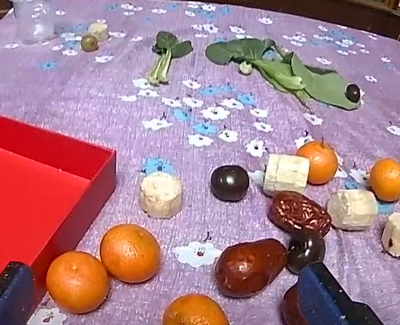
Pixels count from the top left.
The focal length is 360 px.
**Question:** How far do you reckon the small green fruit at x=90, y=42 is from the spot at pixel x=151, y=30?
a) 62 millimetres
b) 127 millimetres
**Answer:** b

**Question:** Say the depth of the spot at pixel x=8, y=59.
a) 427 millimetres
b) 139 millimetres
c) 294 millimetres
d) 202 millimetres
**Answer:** a

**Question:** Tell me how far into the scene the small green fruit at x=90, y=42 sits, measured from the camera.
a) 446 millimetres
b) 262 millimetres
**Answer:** a

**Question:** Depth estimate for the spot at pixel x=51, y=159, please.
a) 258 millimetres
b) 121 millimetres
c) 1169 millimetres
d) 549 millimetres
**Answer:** a

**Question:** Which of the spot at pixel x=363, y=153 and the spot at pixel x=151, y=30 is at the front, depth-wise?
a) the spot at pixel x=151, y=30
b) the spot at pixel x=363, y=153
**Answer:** b

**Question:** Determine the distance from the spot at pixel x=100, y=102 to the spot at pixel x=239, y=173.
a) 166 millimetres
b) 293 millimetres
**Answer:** a

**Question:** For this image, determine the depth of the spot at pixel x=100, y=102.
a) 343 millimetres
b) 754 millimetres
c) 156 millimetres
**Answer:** a

